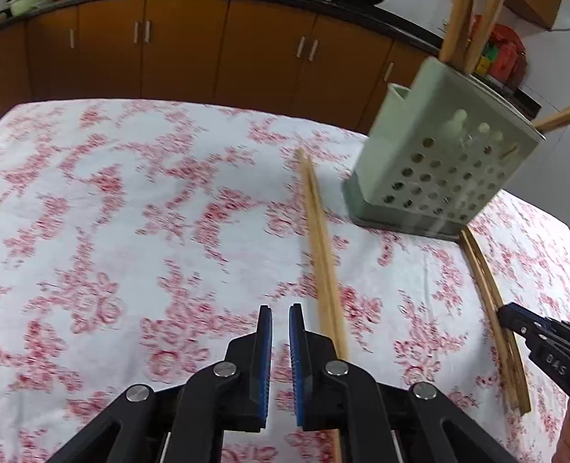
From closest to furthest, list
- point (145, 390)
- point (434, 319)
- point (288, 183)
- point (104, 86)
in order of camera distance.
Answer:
point (145, 390) → point (434, 319) → point (288, 183) → point (104, 86)

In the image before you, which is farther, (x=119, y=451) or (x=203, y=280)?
(x=203, y=280)

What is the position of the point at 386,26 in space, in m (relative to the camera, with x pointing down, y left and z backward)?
(-0.922, -0.453, -0.965)

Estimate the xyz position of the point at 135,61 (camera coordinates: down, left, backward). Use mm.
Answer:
(-798, 686, -1011)

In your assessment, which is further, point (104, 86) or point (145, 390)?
point (104, 86)

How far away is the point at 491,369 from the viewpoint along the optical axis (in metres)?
0.158

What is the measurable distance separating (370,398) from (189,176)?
198mm

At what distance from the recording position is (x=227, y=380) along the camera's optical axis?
2.65 inches

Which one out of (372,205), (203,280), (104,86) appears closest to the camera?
(203,280)

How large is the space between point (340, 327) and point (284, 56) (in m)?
1.253

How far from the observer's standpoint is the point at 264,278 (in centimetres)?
16.9

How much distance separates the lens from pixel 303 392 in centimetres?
6.6

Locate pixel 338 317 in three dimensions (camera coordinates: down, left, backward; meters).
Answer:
(0.049, -0.031, -0.158)

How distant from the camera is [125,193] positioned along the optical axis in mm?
184

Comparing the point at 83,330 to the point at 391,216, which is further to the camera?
the point at 391,216

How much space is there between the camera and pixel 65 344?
10.7 centimetres

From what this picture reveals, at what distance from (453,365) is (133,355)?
0.653 feet

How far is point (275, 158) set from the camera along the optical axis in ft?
0.820

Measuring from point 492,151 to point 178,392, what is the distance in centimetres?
23.2

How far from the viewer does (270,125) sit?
286 millimetres

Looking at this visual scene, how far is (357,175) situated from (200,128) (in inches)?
6.01

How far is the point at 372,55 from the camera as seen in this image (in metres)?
1.079

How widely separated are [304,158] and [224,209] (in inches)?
3.93
